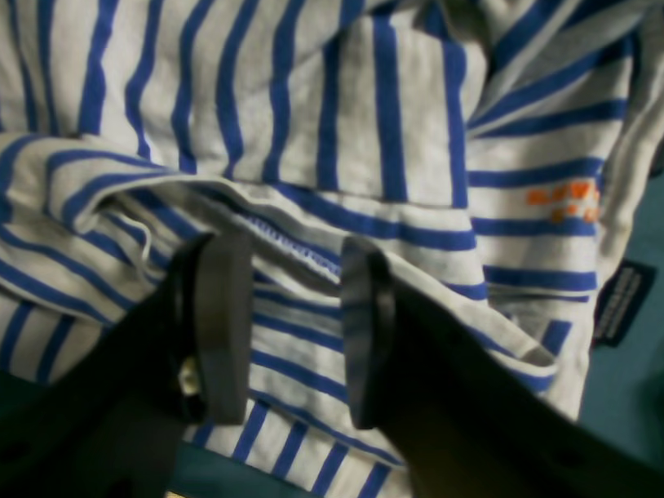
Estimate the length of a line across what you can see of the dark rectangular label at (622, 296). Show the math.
Physical size ≈ 3.4 cm
Endpoints: (596, 345), (641, 263)
Apparent size = √((641 − 596)² + (345 − 263)²) = 94 px
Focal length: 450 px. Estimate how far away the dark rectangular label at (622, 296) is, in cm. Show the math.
Distance = focal length × physical size / apparent size = 450 × 3.4 / 94 = 16.3 cm
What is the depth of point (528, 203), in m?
0.150
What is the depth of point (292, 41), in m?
0.126
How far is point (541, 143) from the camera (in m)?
0.148
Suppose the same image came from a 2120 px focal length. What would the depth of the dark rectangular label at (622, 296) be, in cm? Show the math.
Distance = focal length × physical size / apparent size = 2120 × 3.4 / 94 = 76.7 cm
